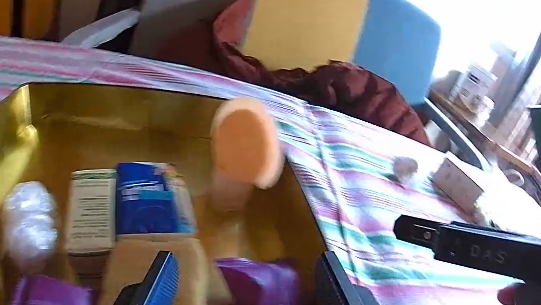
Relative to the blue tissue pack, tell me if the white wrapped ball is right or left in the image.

left

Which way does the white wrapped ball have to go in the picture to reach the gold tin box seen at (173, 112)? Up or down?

up

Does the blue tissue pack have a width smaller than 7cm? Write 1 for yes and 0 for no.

1

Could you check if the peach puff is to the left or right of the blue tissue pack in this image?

right

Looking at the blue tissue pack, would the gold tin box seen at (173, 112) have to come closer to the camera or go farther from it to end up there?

closer

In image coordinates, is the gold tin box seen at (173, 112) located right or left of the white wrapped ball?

right

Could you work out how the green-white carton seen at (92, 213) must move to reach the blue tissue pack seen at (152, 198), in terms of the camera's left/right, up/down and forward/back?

right 3.3cm, up 0.8cm and forward 2.7cm

